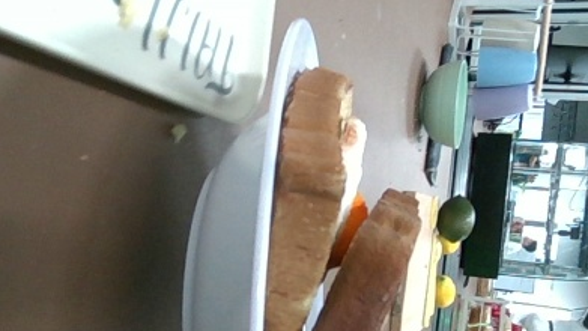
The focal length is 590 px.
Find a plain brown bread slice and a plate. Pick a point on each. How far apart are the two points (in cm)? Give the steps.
Plain brown bread slice: pixel (372, 271), depth ≈ 18.1 cm
Plate: pixel (224, 271), depth ≈ 17.7 cm
Difference in the image plane ≈ 4.5 cm
Depth difference = 18.1 − 17.7 = 0.4 cm
Total distance = √(difference in the image plane² + depth difference²) = √(4.5² + 0.4²) = 4.5 cm
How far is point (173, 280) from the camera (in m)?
0.269
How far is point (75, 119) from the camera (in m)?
0.199
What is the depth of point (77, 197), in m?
0.203
